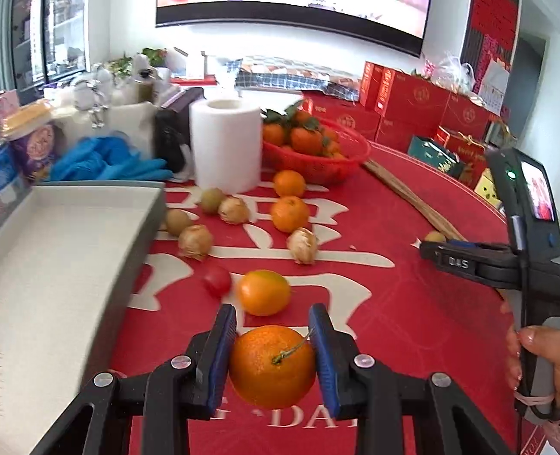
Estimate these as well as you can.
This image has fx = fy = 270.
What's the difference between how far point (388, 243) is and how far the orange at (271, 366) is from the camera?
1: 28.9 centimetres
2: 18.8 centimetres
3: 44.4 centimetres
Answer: 2: 18.8 centimetres
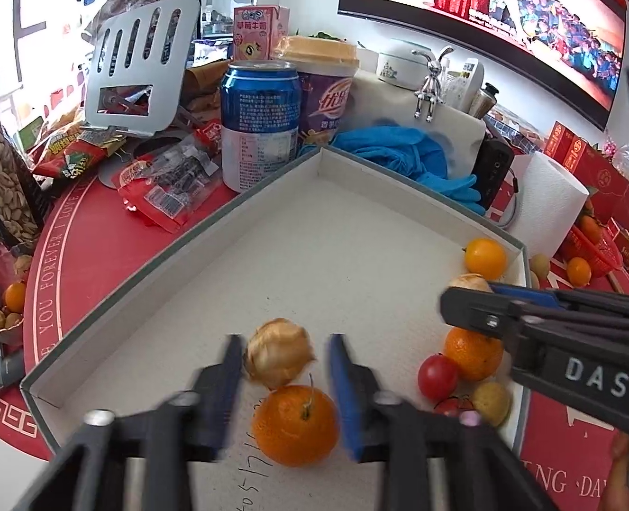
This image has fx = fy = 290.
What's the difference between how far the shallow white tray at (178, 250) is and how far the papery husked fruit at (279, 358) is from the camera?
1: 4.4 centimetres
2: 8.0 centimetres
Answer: 1: 4.4 centimetres
